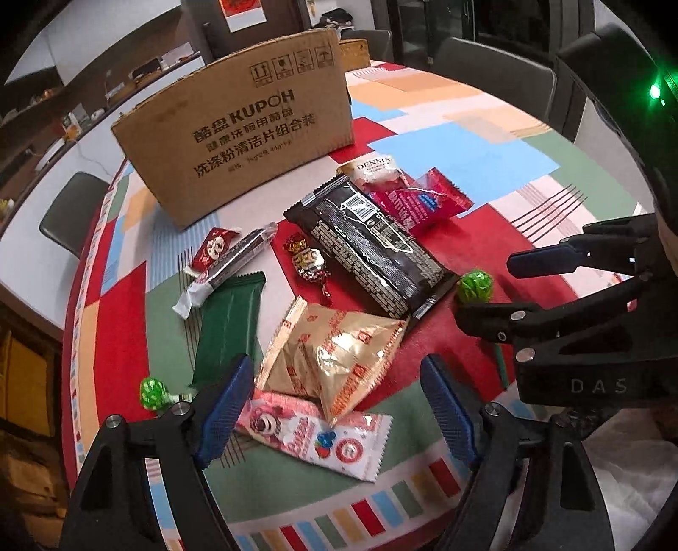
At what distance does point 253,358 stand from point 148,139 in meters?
0.21

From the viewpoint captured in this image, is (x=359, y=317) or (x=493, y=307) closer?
(x=493, y=307)

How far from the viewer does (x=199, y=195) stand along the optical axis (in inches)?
9.18

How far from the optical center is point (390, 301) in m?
0.16

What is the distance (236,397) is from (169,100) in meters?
0.23

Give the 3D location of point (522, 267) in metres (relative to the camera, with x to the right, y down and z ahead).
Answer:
(0.125, -0.014, 0.142)

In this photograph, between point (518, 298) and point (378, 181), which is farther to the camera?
point (378, 181)

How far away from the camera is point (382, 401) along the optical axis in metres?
0.14

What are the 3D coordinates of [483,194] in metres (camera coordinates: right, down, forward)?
(0.141, -0.090, 0.209)

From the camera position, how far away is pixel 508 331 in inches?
3.48

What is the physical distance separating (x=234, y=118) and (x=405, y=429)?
0.917 feet

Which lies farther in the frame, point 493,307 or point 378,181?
point 378,181

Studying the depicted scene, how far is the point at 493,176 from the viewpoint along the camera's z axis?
221 mm

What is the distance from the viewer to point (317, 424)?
0.13 metres

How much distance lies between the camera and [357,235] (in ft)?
0.57

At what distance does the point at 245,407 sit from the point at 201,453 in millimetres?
93

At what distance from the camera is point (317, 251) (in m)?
0.18
